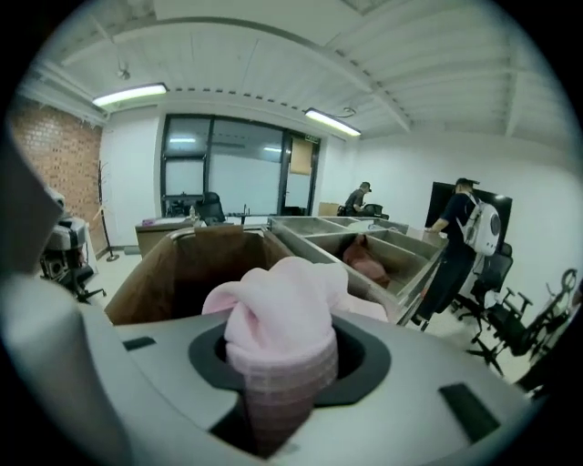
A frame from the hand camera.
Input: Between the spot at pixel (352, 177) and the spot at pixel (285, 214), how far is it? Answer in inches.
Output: 79.6 in
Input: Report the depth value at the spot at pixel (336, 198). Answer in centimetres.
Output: 349.7 cm
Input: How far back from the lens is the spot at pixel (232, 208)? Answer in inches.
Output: 116.4 in
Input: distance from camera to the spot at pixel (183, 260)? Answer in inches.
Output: 14.1 in
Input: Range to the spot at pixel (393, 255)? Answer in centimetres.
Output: 31.2 cm
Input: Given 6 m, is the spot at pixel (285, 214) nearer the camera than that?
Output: yes
